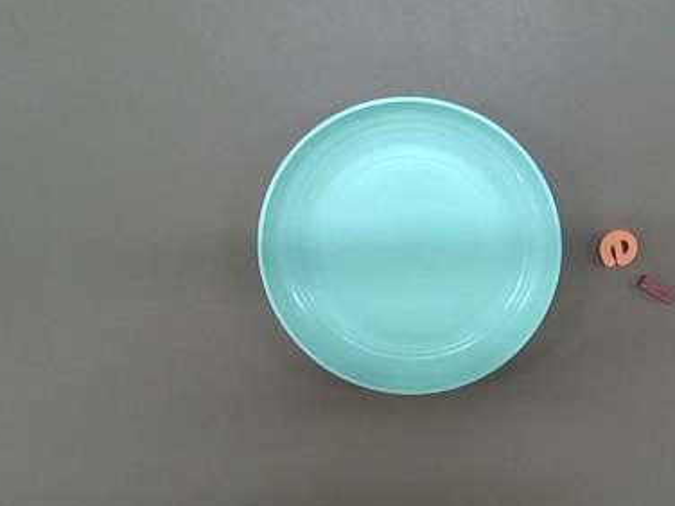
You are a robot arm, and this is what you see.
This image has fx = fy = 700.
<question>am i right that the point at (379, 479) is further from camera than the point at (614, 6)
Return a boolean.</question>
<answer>True</answer>
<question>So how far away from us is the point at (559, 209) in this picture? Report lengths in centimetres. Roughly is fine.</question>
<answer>46 centimeters</answer>
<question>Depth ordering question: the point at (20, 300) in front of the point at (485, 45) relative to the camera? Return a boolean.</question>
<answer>False</answer>
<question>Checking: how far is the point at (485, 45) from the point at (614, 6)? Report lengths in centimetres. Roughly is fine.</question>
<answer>8 centimeters</answer>
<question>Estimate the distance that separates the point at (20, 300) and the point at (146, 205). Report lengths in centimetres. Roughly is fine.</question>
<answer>12 centimeters</answer>
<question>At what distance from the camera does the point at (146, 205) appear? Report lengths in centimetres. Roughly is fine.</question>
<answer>49 centimeters</answer>
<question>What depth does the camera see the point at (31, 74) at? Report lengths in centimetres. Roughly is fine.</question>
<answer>49 centimeters</answer>
